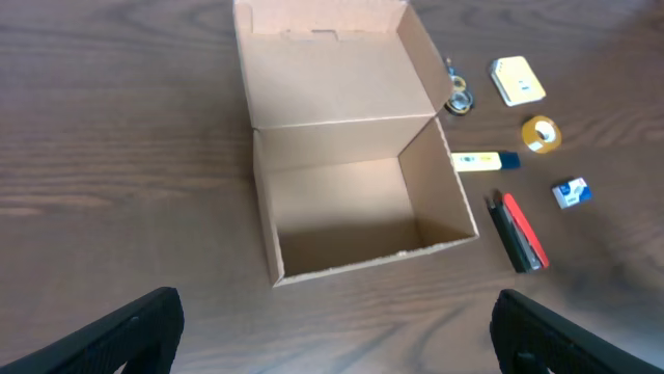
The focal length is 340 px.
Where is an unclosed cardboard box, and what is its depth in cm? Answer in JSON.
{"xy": [363, 204], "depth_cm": 41.2}
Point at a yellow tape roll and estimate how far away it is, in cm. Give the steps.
Pixel: (541, 131)
Opposite edges: (533, 119), (549, 151)
Apparent size = √((549 − 533)² + (151 − 119)²) = 36 px
Real size ≈ 5.4 cm
Depth = focal length × real size ÷ apparent size = 340 × 5.4 ÷ 36 = 51.0 cm
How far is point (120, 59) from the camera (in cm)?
40.2
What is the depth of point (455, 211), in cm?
34.3
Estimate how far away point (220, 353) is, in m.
0.323
